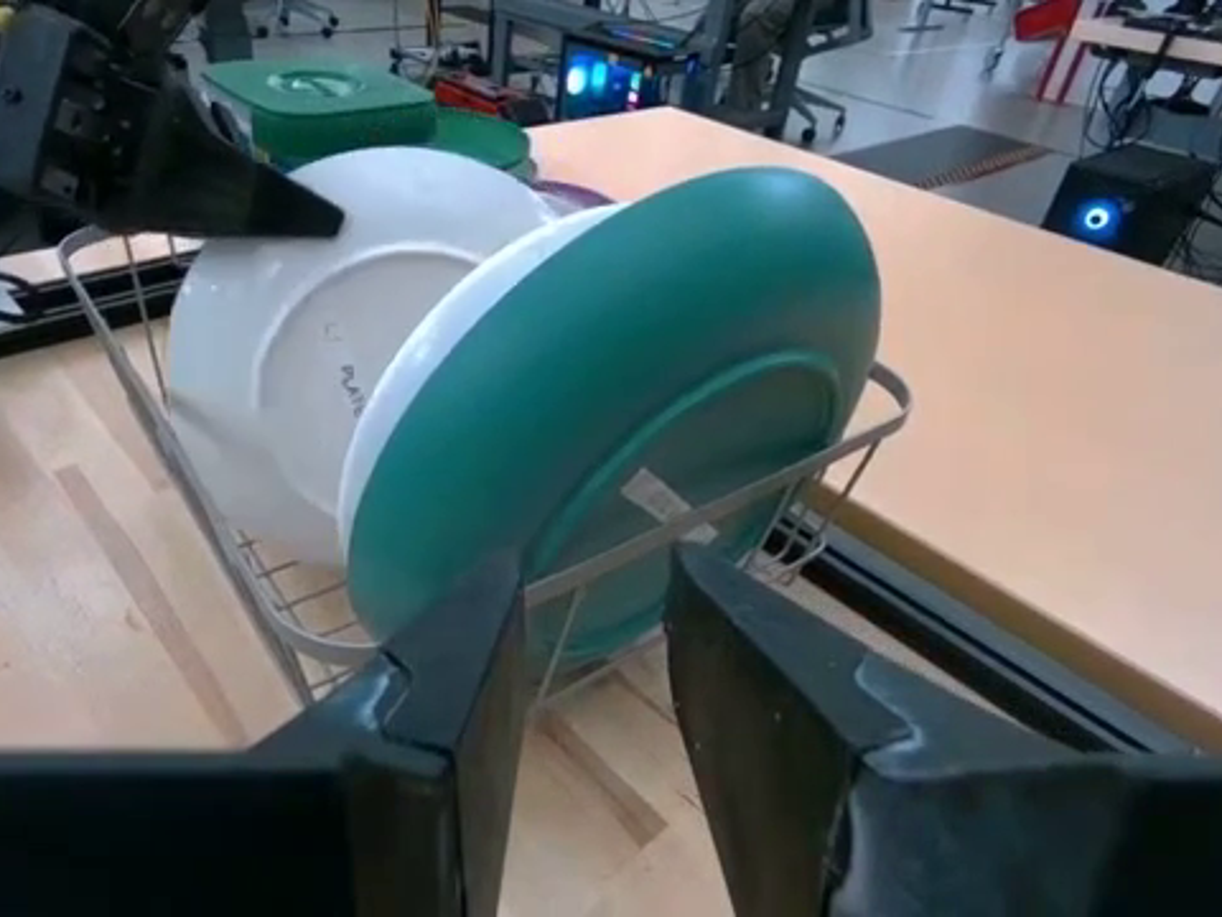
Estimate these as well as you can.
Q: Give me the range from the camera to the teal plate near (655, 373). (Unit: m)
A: Roughly 0.248 metres from the viewpoint.
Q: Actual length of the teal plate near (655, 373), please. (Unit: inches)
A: 7.6 inches.
